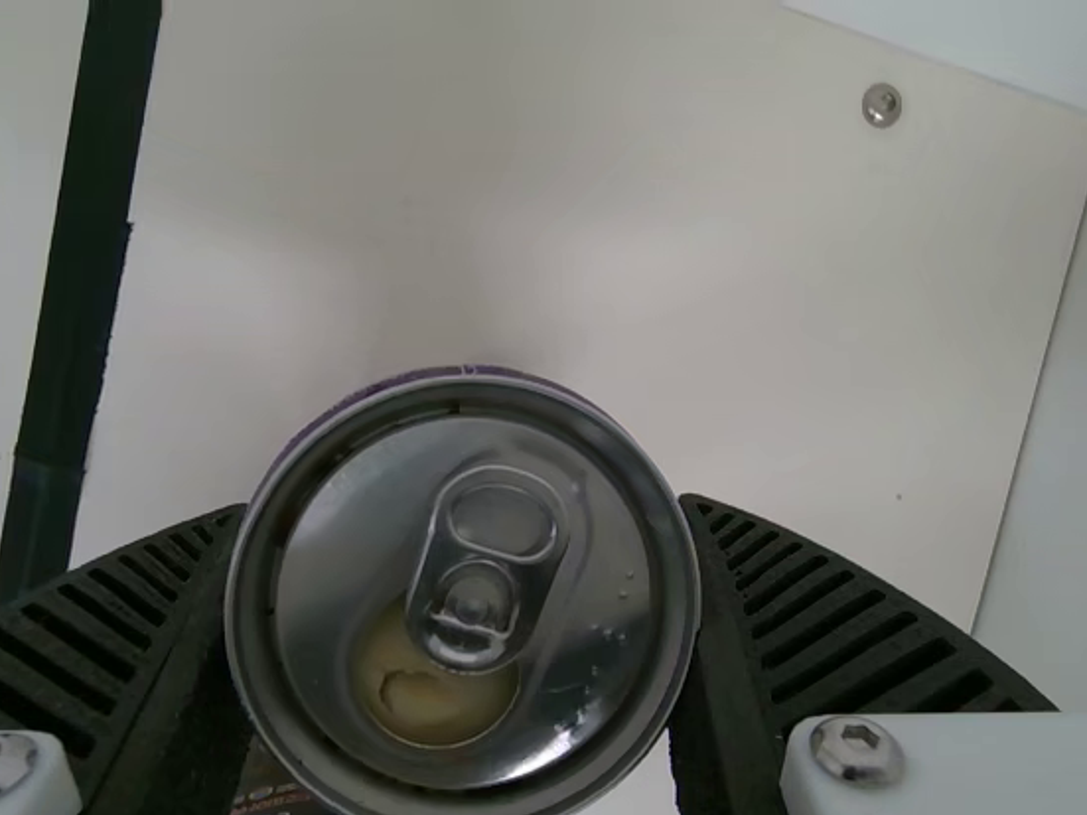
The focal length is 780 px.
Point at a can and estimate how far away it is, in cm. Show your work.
Position in the image: (464, 587)
Endpoints: (225, 604), (697, 604)
Apparent size = 697 - 225 = 472 px
Real size: about 5.5 cm
Depth = focal length * real size / apparent size = 780 * 5.5 / 472 = 9.1 cm
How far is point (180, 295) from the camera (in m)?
0.217
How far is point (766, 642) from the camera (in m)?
0.086
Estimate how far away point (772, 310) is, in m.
0.246
